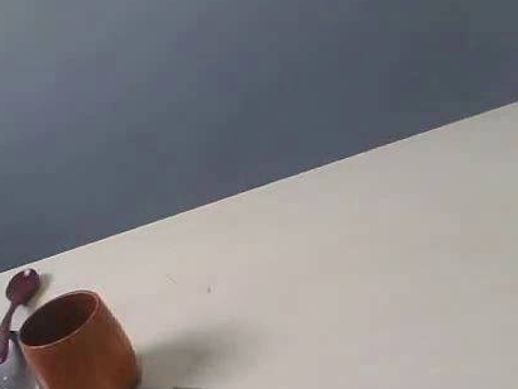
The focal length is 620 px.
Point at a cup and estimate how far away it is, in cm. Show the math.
Location: (73, 344)
Edges: (36, 379), (122, 331)
Size in pixels = sqrt((122 - 36)^2 + (379 - 331)^2) = 98 px
Actual size: about 6.9 cm
Depth = focal length * actual size / size in pixels = 620 * 6.9 / 98 = 43.7 cm
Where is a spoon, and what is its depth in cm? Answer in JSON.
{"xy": [27, 282], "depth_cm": 69.0}
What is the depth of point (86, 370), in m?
0.432
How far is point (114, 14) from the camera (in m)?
0.832
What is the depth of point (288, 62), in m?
0.851
